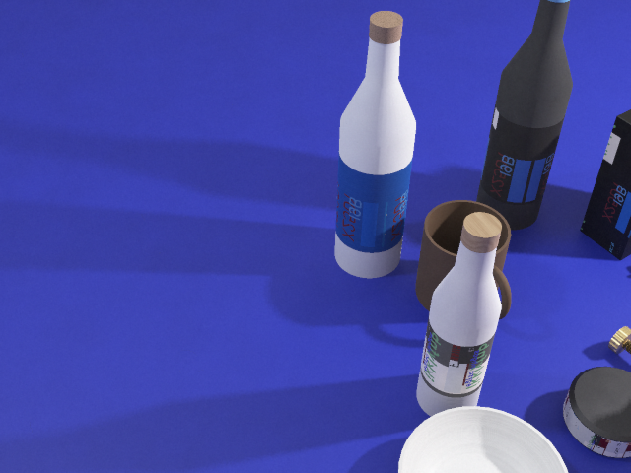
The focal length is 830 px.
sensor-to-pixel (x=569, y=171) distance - 107.4 centimetres
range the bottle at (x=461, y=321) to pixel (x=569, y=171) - 45.2 centimetres
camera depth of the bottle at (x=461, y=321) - 70.1 centimetres
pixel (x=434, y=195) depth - 103.7 centimetres
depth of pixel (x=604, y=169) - 92.2 centimetres
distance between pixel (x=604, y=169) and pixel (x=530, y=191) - 8.3 centimetres
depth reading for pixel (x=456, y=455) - 76.7 centimetres
